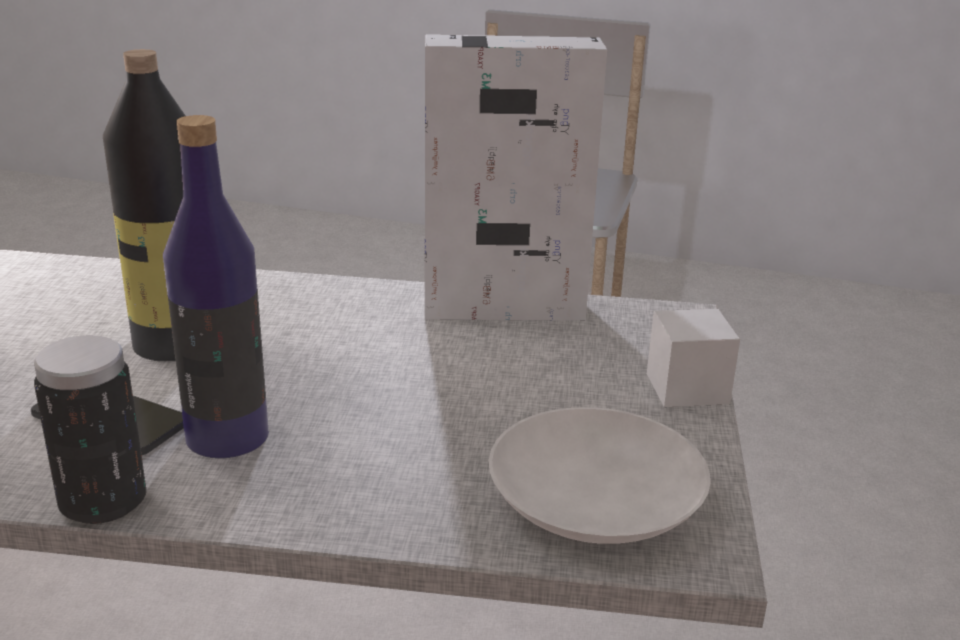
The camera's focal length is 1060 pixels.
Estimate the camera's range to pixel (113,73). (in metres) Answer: 3.73 m
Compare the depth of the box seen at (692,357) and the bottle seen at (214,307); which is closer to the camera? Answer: The bottle
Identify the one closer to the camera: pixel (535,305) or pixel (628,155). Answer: Pixel (535,305)
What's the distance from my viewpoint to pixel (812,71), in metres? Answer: 3.09 m
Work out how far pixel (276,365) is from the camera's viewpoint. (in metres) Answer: 1.11 m
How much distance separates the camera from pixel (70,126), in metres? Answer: 3.88 m
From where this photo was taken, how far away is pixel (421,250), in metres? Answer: 3.46 m
